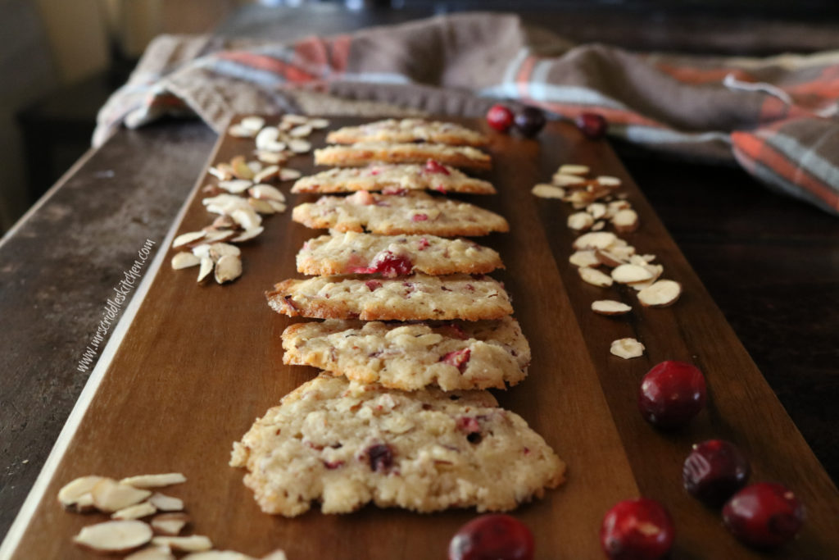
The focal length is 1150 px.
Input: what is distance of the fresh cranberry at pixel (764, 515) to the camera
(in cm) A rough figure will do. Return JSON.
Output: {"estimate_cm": 25}
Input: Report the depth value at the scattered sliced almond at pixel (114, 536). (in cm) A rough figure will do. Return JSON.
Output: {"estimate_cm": 24}
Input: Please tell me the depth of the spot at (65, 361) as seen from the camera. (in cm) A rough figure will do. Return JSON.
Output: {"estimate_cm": 32}
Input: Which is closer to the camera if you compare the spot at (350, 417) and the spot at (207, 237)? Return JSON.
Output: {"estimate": "spot at (350, 417)"}
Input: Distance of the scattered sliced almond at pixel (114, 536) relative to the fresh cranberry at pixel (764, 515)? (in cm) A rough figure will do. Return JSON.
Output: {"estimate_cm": 14}
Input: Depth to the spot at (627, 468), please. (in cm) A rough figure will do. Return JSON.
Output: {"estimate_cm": 27}
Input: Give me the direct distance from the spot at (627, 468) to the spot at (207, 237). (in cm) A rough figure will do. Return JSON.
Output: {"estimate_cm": 16}
